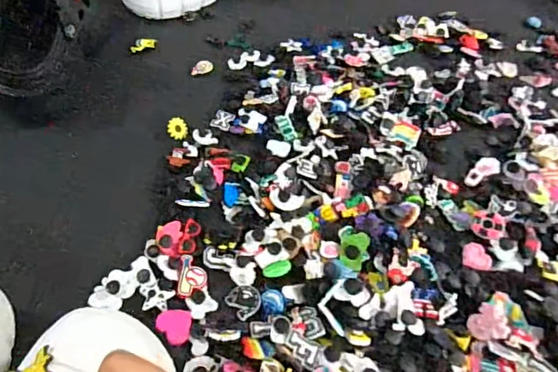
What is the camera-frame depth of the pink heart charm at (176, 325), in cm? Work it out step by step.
Edges: (154, 327), (191, 327)
True size across the line of sight ≈ 2.8 cm
Apparent size = 191 − 154 = 37 px
Focal length ≈ 480 px
Depth = focal length × true size / apparent size = 480 × 2.8 / 37 = 36.3 cm
